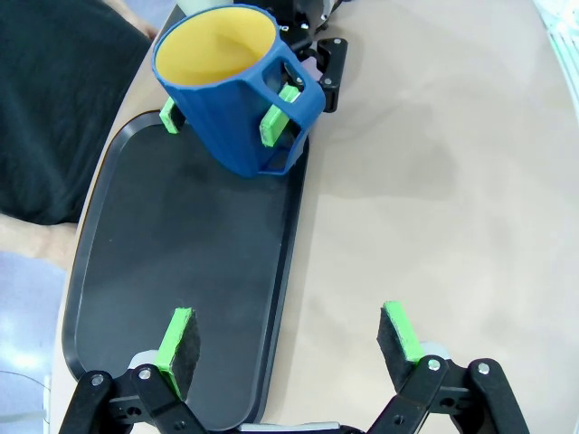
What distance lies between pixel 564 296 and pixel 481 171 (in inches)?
5.72

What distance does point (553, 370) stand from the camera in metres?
0.201

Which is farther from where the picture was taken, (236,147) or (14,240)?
(14,240)

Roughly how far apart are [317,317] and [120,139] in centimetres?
32.9

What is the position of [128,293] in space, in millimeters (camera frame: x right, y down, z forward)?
(-174, 76, 321)

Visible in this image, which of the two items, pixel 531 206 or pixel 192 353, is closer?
pixel 192 353

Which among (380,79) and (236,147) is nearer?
(236,147)

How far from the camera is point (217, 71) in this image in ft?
0.702

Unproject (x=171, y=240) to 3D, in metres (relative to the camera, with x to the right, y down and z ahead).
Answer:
(-0.122, 0.018, 0.325)

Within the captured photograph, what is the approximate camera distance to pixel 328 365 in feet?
0.842

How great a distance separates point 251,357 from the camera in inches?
10.67

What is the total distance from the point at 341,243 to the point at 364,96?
160 mm

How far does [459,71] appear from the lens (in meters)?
0.304

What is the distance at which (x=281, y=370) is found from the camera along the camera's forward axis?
0.867 feet

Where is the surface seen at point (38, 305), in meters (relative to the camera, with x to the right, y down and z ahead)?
(-1.455, 0.478, 1.463)

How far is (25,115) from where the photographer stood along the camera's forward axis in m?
0.312

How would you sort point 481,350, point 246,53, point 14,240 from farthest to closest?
point 14,240
point 481,350
point 246,53

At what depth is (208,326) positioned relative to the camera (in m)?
0.288

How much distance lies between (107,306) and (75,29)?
38.3cm

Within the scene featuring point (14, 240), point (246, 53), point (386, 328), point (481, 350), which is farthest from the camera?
point (14, 240)

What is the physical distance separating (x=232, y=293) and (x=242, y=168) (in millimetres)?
116

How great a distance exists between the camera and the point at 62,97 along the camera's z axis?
0.353 meters

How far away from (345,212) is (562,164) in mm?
240
